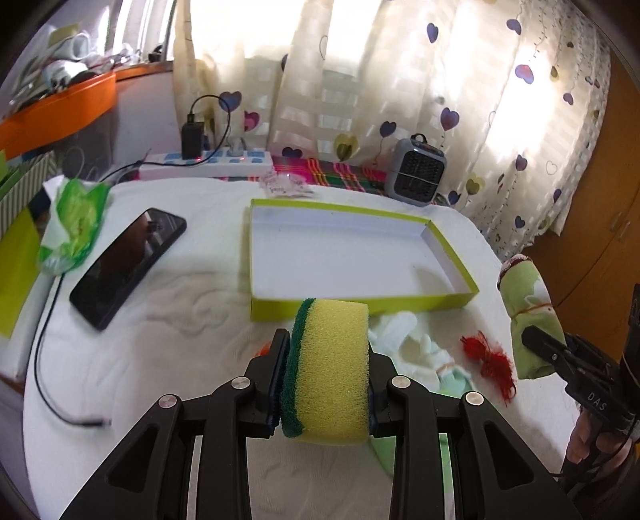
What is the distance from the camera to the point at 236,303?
221mm

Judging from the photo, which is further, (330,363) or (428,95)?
(428,95)

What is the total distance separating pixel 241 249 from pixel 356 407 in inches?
8.97

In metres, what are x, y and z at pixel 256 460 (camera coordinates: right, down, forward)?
(-0.045, 0.137, 0.136)

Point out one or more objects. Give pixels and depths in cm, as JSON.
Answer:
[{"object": "shallow lime-green cardboard tray", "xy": [353, 257], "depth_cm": 30.1}]

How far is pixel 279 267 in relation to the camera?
0.260 metres

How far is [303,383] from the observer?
7.8cm

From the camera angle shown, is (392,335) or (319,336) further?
(392,335)

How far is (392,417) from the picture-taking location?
6.4 centimetres

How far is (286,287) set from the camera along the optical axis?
24.4cm

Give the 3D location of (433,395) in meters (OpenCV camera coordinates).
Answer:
(0.040, 0.043, 0.071)

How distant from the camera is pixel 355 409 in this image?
2.83 inches

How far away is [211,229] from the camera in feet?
0.897

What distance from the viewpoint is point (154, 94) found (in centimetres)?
31.4

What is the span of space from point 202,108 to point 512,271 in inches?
21.49

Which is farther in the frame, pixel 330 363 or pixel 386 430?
pixel 330 363

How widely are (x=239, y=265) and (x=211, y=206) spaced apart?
0.115 metres

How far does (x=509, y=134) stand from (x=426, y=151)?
1.384 feet
